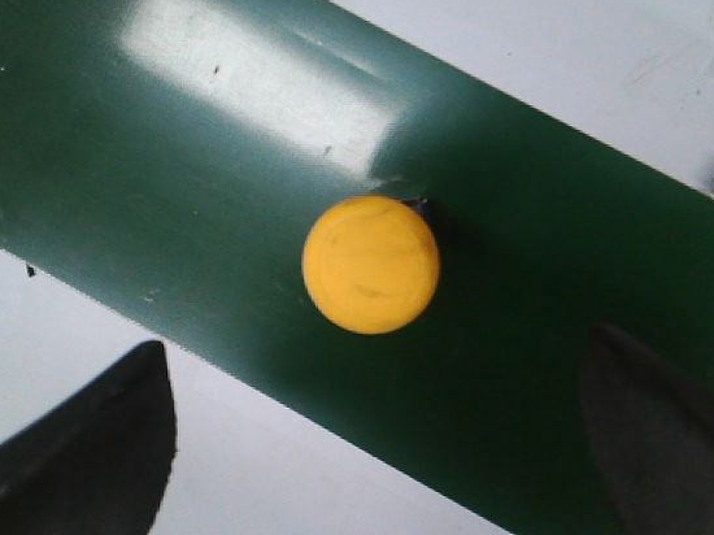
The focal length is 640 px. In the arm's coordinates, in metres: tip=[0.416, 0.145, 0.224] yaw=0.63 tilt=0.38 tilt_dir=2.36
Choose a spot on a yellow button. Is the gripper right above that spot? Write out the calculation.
Yellow button: at (370, 255)
Where the gripper would land: (405, 296)
Offset right in the image ≈ -0.005 m
Offset up in the image ≈ 0.021 m
Image right, in the arm's axes = (cos(yaw), sin(yaw)) = (cos(0.63), sin(0.63)) = (0.808, 0.589)
Image up, in the arm's axes = (-sin(yaw), cos(yaw)) = (-0.589, 0.808)
Move = offset right × image right + offset up × image up = -0.005 × (0.808, 0.589) + 0.021 × (-0.589, 0.808) = (-0.016, 0.014) m
Goal = tip + move = (0.416, 0.145) + (-0.016, 0.014) = (0.400, 0.159) m
Distance to move = √((-0.016)² + 0.014²) = 0.021 m
Lined up (within 0.02 m)? 0.021 ≥ 0.02, so no
